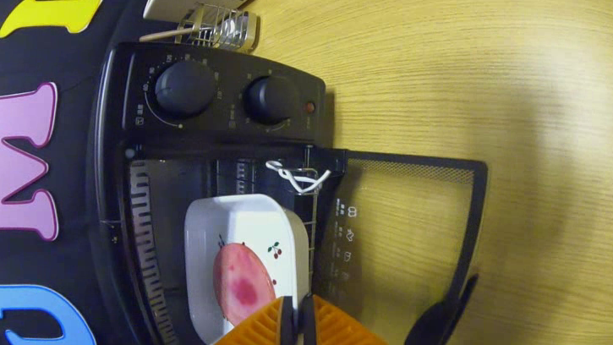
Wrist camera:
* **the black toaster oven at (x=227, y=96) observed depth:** 0.14 m
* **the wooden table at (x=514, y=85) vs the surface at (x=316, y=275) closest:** the wooden table at (x=514, y=85)
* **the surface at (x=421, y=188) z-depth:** 0.18 m
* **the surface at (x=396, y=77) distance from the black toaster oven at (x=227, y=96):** 0.13 m
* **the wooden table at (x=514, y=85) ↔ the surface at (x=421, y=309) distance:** 0.20 m
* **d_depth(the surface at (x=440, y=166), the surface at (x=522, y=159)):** 0.04 m
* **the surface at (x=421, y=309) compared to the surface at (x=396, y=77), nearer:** the surface at (x=421, y=309)
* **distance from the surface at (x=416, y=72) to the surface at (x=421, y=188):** 0.10 m
